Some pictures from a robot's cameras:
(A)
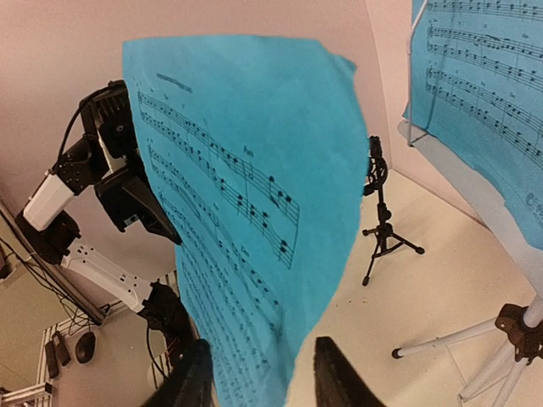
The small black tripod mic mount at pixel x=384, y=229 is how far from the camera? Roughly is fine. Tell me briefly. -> Around 60 cm.
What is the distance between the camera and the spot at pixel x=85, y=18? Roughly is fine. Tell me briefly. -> The spot at pixel x=85, y=18 sits about 43 cm away.
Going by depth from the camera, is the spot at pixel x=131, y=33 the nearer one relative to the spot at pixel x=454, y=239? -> Yes.
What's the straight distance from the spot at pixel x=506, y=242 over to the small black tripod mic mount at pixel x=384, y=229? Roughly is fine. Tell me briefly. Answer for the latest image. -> approx 50 cm
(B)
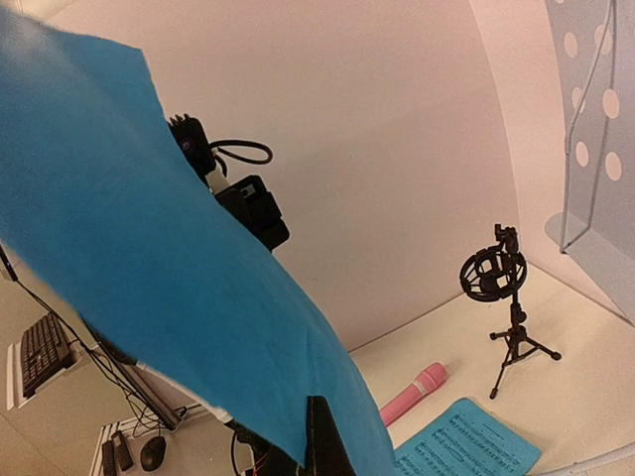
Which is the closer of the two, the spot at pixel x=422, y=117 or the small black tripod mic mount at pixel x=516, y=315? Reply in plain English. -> Looks like the small black tripod mic mount at pixel x=516, y=315.
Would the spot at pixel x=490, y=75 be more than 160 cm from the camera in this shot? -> No.
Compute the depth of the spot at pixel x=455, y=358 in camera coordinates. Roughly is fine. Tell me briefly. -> The depth is 66 cm.
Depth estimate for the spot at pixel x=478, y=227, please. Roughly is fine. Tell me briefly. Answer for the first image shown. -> Maybe 61 cm.
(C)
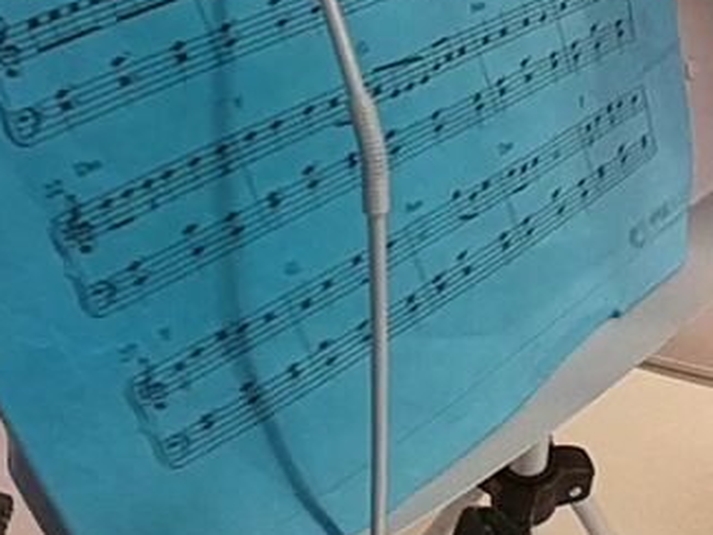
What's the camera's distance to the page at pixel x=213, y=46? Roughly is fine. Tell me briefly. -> Looks like 12 cm.
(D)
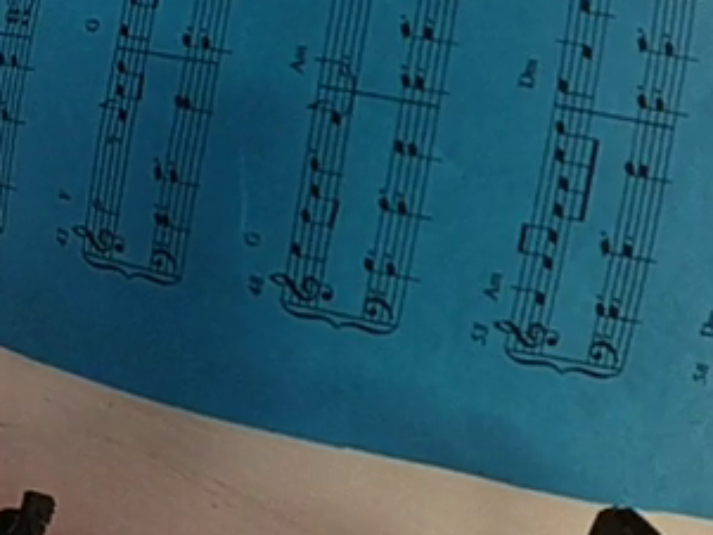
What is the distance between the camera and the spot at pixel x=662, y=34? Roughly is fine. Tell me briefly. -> Roughly 13 cm from the viewpoint.
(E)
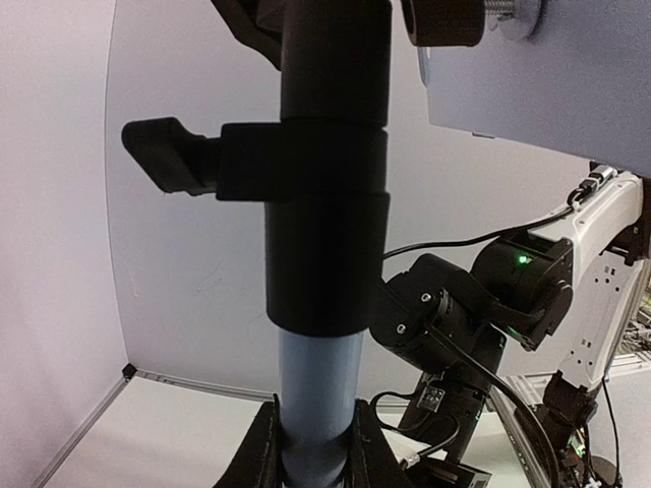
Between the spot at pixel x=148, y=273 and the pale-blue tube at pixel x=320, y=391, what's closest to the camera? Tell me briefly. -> Closer: the pale-blue tube at pixel x=320, y=391
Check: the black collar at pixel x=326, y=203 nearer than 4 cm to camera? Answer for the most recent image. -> No.
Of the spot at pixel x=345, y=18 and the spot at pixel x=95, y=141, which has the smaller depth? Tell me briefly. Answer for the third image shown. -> The spot at pixel x=95, y=141, I think.
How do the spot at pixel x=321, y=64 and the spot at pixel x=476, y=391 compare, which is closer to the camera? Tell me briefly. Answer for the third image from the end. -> The spot at pixel x=321, y=64 is in front.
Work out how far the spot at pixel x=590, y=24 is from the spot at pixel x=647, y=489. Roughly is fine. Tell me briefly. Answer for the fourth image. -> Approximately 9 cm.
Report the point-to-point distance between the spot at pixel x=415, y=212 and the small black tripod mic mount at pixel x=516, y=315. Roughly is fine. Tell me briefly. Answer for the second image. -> About 32 cm.
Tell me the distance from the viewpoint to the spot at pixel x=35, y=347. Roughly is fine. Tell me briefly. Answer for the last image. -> Estimated at 37 cm.
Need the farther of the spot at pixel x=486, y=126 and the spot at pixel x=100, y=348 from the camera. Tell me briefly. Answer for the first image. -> The spot at pixel x=100, y=348, it's more distant.
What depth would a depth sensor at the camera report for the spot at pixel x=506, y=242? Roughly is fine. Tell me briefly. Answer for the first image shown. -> It's roughly 12 cm from the lens.
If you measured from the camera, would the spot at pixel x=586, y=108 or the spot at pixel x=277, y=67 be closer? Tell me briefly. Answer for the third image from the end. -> The spot at pixel x=277, y=67, it seems.
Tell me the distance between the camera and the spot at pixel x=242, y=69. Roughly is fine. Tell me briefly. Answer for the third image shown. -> Estimated at 12 cm.
